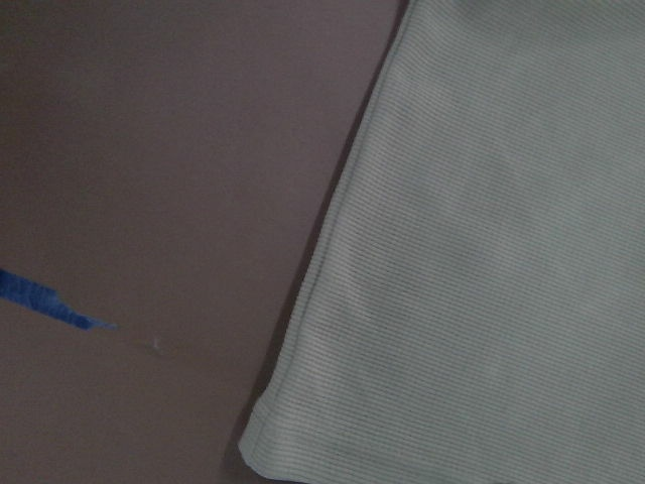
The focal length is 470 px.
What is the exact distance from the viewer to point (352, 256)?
198mm

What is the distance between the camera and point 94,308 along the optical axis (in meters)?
0.18

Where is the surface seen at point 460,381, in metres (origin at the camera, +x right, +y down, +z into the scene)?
(0.059, 0.059, 0.201)

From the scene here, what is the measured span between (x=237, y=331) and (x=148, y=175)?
7.2 cm

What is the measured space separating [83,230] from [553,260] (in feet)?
0.66

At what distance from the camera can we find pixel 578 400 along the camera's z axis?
20.7 cm

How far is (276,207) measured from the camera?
195 millimetres

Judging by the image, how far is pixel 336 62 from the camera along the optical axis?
0.20 metres

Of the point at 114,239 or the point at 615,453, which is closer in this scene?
the point at 114,239

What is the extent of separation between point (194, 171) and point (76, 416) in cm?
10.6

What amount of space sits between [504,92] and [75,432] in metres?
0.23

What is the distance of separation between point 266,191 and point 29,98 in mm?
99

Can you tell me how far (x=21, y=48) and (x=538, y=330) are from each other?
24.4cm

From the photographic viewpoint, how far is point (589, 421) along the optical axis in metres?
0.21

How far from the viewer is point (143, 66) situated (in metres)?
0.19

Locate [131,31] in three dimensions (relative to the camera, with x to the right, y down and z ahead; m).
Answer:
(-0.078, -0.086, 0.189)

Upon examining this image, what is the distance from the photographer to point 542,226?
210 mm

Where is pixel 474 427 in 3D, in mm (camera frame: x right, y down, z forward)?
(65, 78, 200)

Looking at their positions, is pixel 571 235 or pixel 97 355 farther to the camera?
pixel 571 235

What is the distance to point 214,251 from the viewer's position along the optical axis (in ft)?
0.63
